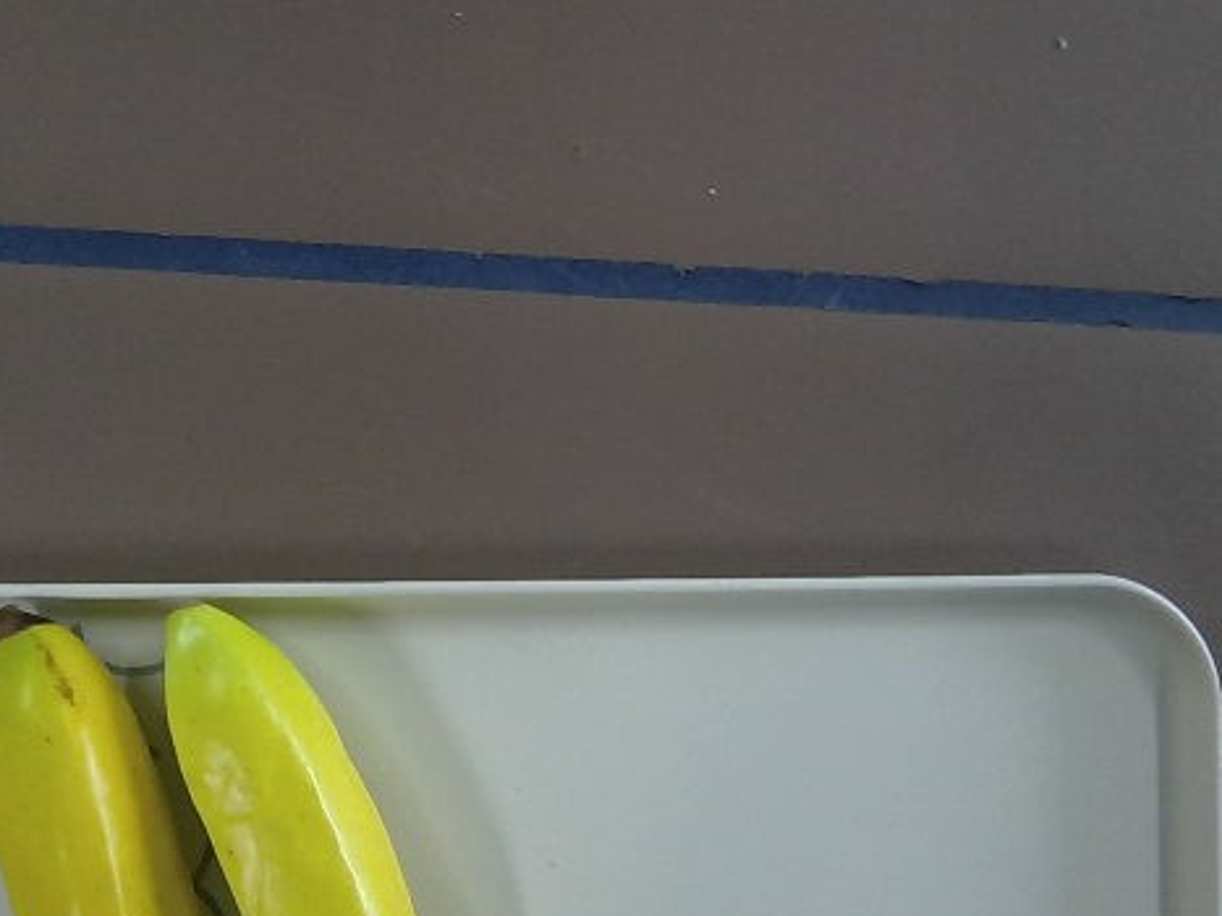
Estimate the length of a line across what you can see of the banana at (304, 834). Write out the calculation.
Actual size ≈ 3.8 cm
Edges: (221, 865), (376, 809)
Size in pixels = √((376 - 221)² + (865 - 809)²) = 165 px
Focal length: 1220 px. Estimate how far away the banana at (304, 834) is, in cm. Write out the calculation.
Depth = focal length × actual size / size in pixels = 1220 × 3.8 / 165 = 28.1 cm
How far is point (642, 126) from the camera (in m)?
0.33
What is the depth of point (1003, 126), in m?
0.33
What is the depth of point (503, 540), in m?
0.32
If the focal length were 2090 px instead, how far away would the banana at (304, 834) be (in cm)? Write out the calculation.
Depth = focal length × actual size / size in pixels = 2090 × 3.8 / 165 = 48.1 cm
